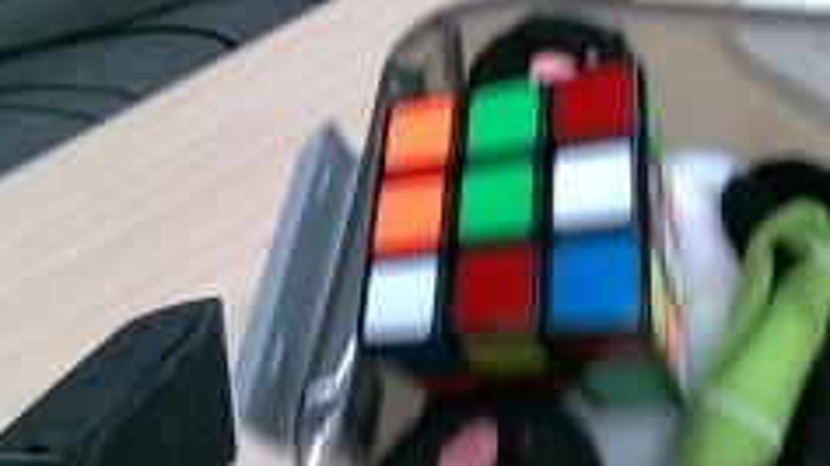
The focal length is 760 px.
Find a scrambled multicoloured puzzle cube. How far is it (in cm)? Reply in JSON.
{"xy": [520, 296], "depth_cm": 14.3}
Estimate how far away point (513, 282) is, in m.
0.145
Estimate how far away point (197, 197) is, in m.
0.341
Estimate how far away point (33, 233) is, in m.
0.332
